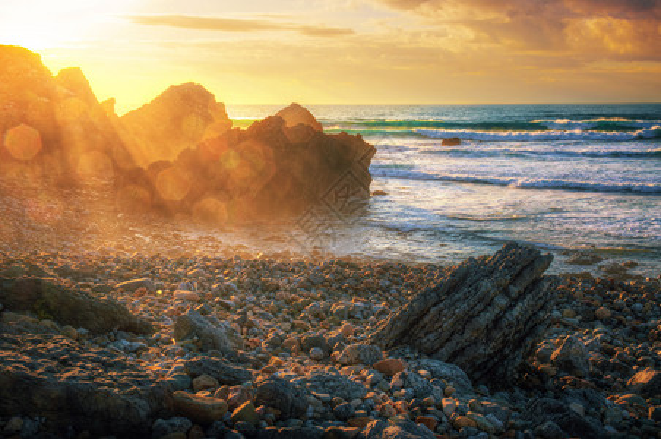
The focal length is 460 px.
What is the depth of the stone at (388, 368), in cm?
448.0
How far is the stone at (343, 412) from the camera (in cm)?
345.9
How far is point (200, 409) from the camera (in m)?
3.016
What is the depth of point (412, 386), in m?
4.211
